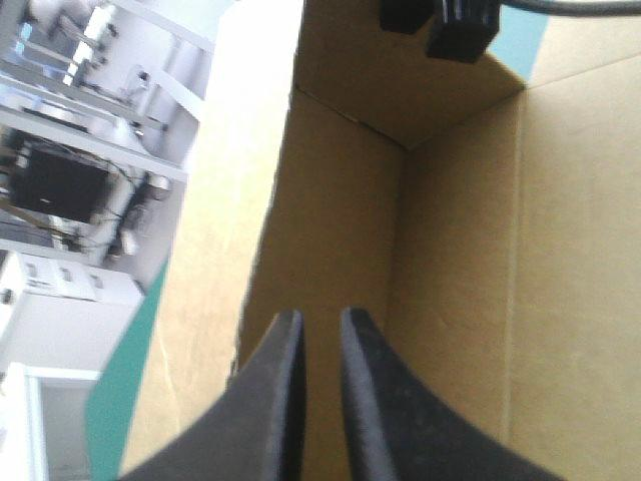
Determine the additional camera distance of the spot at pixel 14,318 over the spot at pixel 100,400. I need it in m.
~1.36m

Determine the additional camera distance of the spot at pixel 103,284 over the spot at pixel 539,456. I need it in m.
~2.31m

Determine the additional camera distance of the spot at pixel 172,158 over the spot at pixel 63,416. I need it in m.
~0.93m

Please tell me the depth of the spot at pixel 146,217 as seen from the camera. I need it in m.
~2.97m

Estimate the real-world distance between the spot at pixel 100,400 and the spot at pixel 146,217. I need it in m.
~2.37m

